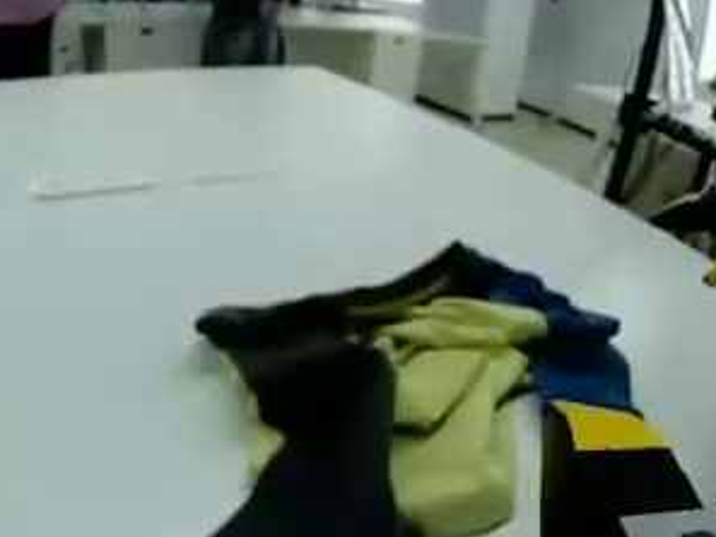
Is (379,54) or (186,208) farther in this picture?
(379,54)

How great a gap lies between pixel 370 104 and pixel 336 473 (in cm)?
86.3

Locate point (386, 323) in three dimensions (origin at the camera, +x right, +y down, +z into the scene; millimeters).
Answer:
(20, 38, 351)

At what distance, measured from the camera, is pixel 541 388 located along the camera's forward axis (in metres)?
0.33

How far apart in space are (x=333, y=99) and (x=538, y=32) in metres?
4.62

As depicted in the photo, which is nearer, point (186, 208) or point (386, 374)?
point (386, 374)

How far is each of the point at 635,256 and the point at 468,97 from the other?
12.578 ft

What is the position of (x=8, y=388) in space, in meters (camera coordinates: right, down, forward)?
(-0.203, 0.081, 0.250)

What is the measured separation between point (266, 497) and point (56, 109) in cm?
73.0

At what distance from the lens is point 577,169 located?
3.57 m

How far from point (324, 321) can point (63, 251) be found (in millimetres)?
242

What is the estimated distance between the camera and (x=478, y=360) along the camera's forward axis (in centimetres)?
32.8

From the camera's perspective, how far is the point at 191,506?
22.7 centimetres

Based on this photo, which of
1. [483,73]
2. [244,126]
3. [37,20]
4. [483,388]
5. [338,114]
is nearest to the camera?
[483,388]

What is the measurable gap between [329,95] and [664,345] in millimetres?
805

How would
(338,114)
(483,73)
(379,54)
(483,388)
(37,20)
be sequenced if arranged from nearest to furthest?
(483,388) → (338,114) → (37,20) → (379,54) → (483,73)

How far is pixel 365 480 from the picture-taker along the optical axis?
0.23 metres

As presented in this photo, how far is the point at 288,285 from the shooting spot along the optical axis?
41.0 cm

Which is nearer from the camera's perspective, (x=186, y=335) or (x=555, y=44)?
(x=186, y=335)

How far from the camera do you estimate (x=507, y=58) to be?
4281 millimetres

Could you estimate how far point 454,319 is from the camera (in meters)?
0.36

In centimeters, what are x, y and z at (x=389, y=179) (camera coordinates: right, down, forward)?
(4.1, -11.2, 64.7)

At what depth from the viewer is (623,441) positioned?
0.291 feet
